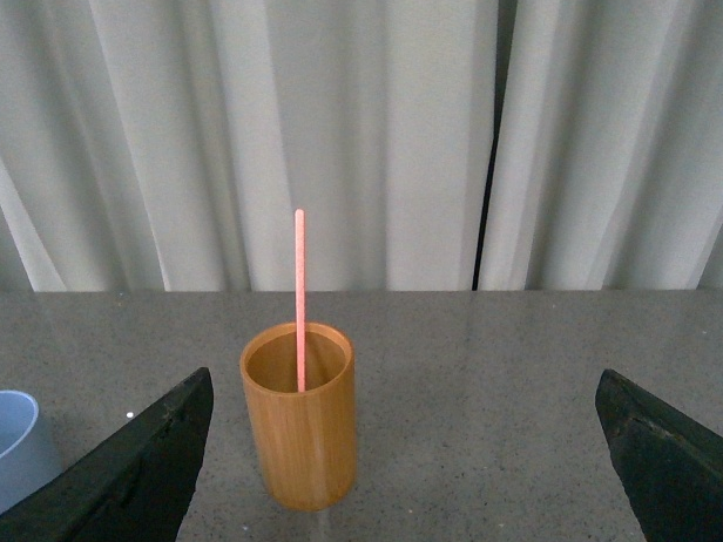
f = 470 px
point x=389, y=402 distance from lens = 18.3 inches
depth order point x=245, y=503 vs point x=279, y=316 - farther = point x=279, y=316
point x=430, y=361 range from camera = 20.5 inches
